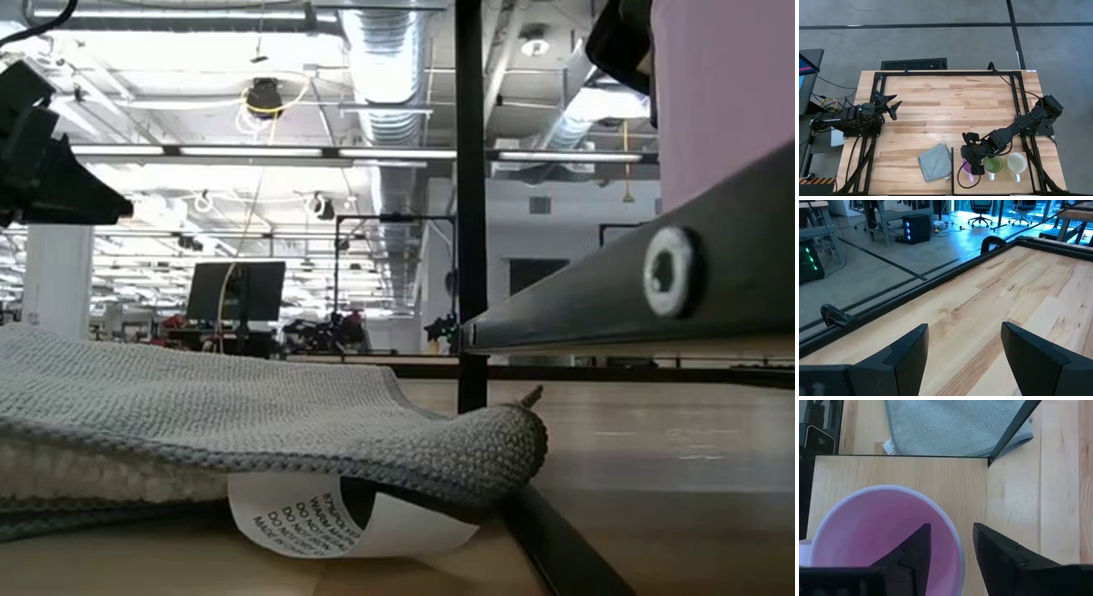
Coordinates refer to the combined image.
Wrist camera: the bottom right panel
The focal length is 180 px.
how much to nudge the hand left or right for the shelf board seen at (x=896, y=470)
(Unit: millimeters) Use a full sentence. Relative to the jaws, the side-to-side position of the shelf board seen at (x=896, y=470) is 52 mm left.
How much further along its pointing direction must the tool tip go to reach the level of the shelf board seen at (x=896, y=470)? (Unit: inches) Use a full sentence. The approach-axis offset between the TCP and the shelf board seen at (x=896, y=470) is 3.7 in.
